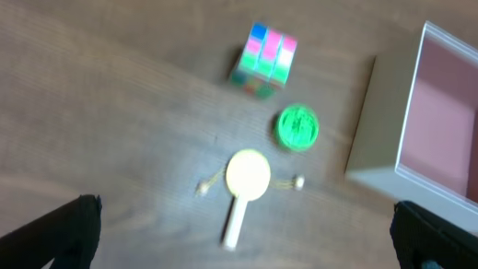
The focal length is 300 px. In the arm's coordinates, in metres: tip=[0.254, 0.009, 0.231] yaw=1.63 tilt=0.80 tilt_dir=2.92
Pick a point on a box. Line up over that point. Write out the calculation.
Box: at (446, 152)
Going straight down, the gripper lands at: (183, 201)
Gap right in the image ≈ 0.371 m
Gap up in the image ≈ 0.069 m
Image right, in the arm's axes = (cos(yaw), sin(yaw)) = (cos(1.63), sin(1.63)) = (-0.059, 0.998)
Image up, in the arm's axes = (-sin(yaw), cos(yaw)) = (-0.998, -0.059)
Move = gap right × image right + gap up × image up = 0.371 × (-0.059, 0.998) + 0.069 × (-0.998, -0.059) = (-0.091, 0.366) m
Goal = tip + move = (0.254, 0.009) + (-0.091, 0.366) = (0.163, 0.375) m
Distance to move = √((-0.091)² + 0.366²) = 0.377 m
Lined up already (within 0.02 m)? 0.377 ≥ 0.02, so no
